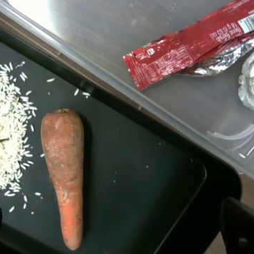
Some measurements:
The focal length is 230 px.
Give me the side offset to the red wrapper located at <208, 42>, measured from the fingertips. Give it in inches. Estimate: 3 inches right.
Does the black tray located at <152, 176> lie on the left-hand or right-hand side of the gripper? Should be right.
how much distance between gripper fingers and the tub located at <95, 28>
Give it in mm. The fingertips are 156 millimeters from the tub located at <95, 28>.
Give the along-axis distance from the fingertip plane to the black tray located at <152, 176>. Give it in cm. 10 centimeters in the pointing direction.
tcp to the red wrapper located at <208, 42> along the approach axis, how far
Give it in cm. Roughly 11 centimeters ahead of the tips.
